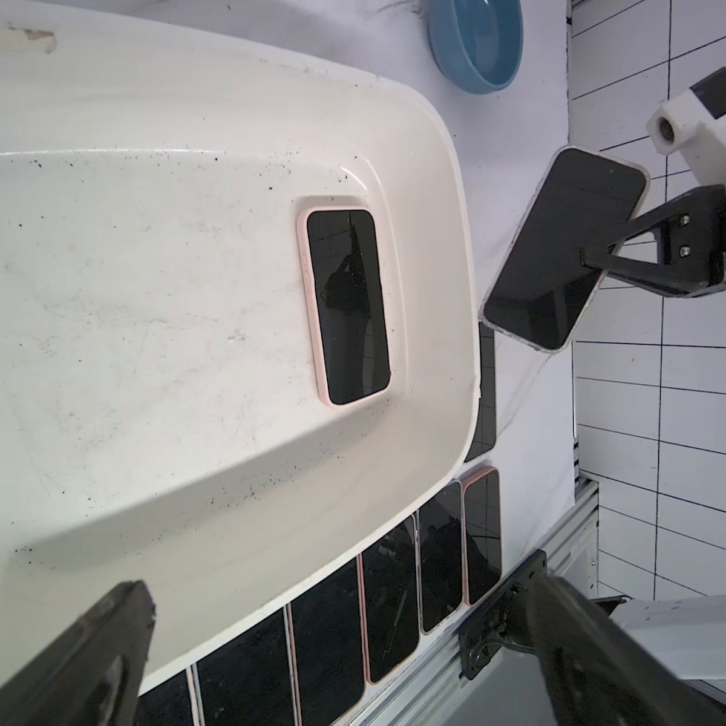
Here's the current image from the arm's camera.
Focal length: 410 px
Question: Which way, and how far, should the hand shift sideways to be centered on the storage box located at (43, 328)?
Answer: left: 15.3 centimeters

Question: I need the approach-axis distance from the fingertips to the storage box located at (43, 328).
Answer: approx. 14.3 centimeters

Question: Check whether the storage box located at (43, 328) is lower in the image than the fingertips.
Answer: no

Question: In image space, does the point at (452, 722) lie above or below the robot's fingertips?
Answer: below

